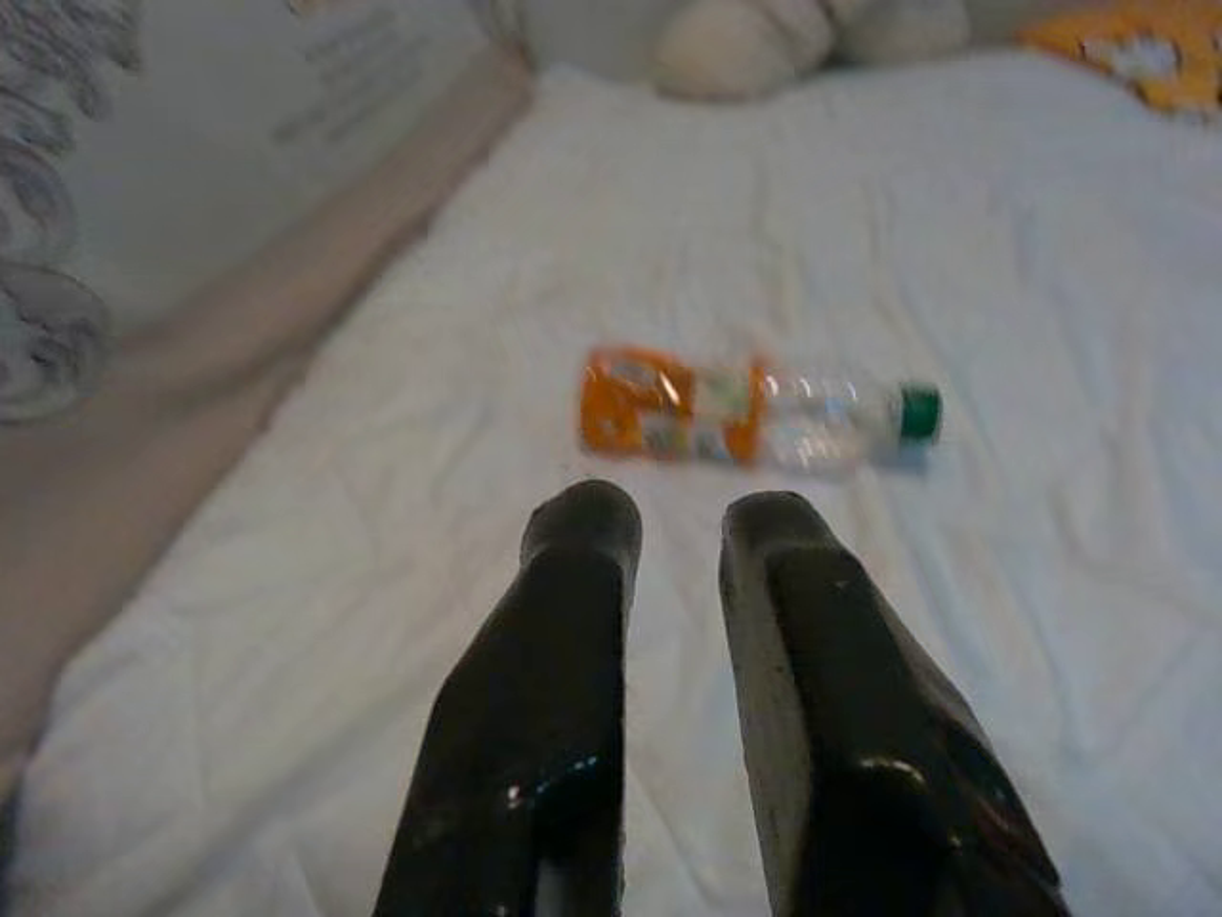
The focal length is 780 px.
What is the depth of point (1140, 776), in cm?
28.0
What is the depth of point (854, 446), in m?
0.42
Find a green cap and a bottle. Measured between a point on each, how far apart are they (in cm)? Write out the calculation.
Green cap: pixel (923, 400), depth ≈ 39.3 cm
Bottle: pixel (760, 411), depth ≈ 40.4 cm
Offset in the image plane ≈ 8.0 cm
Depth offset = 40.4 − 39.3 = 1.1 cm
Total distance = √(offset in the image plane² + depth offset²) = √(8.0² + 1.1²) = 8.1 cm
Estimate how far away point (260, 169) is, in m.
0.56
